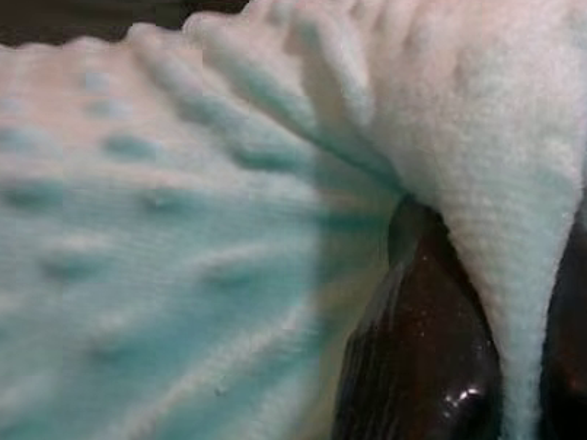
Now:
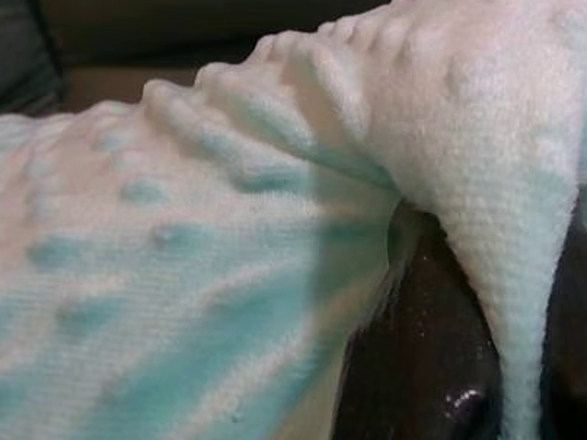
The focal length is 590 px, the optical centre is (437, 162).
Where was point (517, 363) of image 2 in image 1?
moved
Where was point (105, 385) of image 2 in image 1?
moved
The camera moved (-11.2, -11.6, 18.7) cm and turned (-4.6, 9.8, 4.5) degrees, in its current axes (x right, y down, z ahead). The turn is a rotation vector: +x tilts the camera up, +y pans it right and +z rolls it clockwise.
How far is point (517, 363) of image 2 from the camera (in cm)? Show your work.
Match in image 1: it moved, so can't triangulate
Estimated depth ≈ 6.3 cm
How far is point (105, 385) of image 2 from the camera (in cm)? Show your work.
Match in image 1: it moved, so can't triangulate
Estimated depth ≈ 8.4 cm
